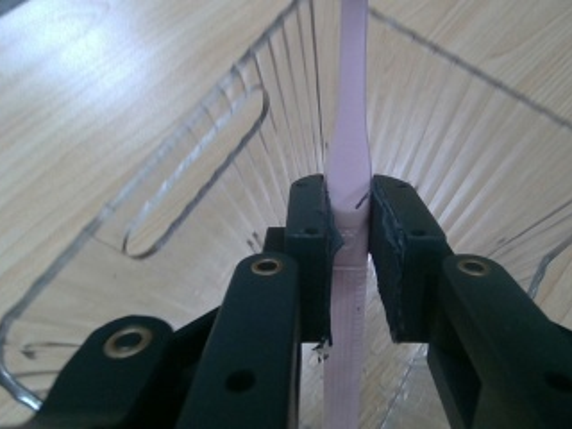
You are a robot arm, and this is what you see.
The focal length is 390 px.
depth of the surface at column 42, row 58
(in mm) 264 millimetres.
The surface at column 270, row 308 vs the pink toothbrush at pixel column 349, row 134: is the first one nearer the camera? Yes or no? Yes.
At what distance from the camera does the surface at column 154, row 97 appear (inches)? 9.5 inches.
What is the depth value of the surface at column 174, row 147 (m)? 0.226 metres.
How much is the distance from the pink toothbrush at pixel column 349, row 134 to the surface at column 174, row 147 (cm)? 15.1 centimetres.
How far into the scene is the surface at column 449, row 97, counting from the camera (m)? 0.218 metres.
